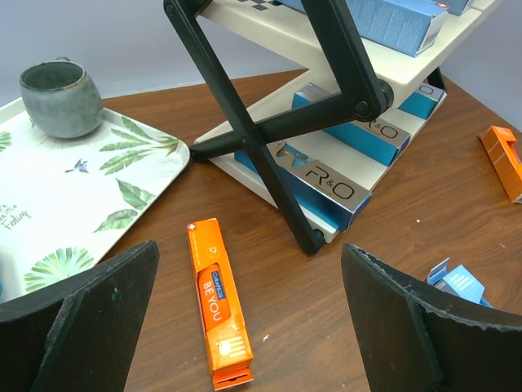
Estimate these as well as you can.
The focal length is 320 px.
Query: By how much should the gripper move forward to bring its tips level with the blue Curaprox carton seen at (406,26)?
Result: roughly 192 millimetres
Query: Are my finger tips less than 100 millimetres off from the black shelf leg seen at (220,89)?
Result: no
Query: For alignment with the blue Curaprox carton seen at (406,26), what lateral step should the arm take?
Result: right: 123 millimetres
